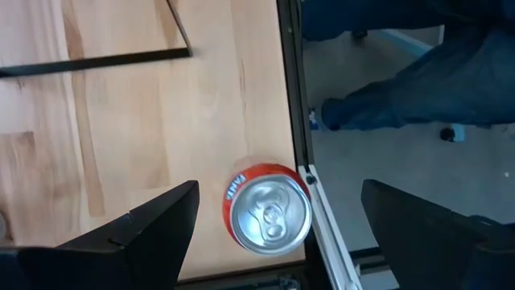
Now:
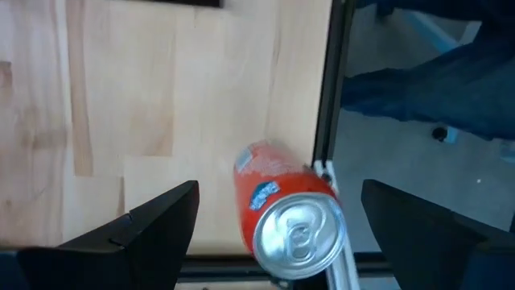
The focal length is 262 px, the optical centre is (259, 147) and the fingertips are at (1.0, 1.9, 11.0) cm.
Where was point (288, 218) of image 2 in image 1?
[257, 200]
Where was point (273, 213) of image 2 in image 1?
[246, 200]
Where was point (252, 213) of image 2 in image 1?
[228, 204]
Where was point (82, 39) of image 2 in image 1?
[86, 103]
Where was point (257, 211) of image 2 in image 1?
[230, 201]
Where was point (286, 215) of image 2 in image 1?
[255, 199]
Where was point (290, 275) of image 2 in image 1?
[271, 254]
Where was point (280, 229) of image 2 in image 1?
[253, 212]
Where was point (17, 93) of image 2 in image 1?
[39, 154]
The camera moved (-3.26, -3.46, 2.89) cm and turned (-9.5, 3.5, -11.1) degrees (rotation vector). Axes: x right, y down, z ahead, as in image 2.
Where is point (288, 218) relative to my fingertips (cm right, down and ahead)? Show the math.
Same point in image 1: (257, 200)
Lens distortion: small
With the camera's turn undone = (257, 200) rotated by (9.5, -3.5, 11.1) degrees = (235, 153)
Parallax in y = 153 - 218 = -65 px
Pixels from centre = 153 - 147 = 6 px
Depth = (focal length · move down - pixels from centre · move ahead) / parallax = (262 · (-3.46) - 6 · 2.89) / (-65) = (-906.52 - 17.34) / (-65) = -923.86 / (-65) = 14.2 cm
Right of the camera = (x - centre x) · depth / focal length = (288 - 259) · 14.2 / 262 = 1.6 cm
Down from the camera = (y - centre y) · depth / focal length = (218 - 147) · 14.2 / 262 = 3.8 cm
From the fingertips = (right, down, depth) - fingertips = (1.6, 3.8, 14.2) - (1.0, 1.9, 11.0) = (0.6, 1.9, 3.2) cm
Would the fingertips close on that exact spot? no
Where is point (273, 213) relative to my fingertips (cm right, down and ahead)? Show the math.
Same point in image 1: (246, 200)
Lens distortion: small
With the camera's turn undone = (246, 200) rotated by (9.5, -3.5, 11.1) degrees = (225, 151)
Parallax in y = 151 - 213 = -62 px
Pixels from centre = 151 - 147 = 4 px
Depth = (focal length · move down - pixels from centre · move ahead) / parallax = (262 · (-3.46) - 4 · 2.89) / (-62) = (-906.52 - 11.56) / (-62) = -918.08 / (-62) = 14.8 cm
Right of the camera = (x - centre x) · depth / focal length = (273 - 259) · 14.8 / 262 = 0.8 cm
Down from the camera = (y - centre y) · depth / focal length = (213 - 147) · 14.8 / 262 = 3.7 cm
From the fingertips = (right, down, depth) - fingertips = (0.8, 3.7, 14.8) - (1.0, 1.9, 11.0) = (-0.2, 1.8, 3.8) cm
Would the fingertips close on that exact spot? no
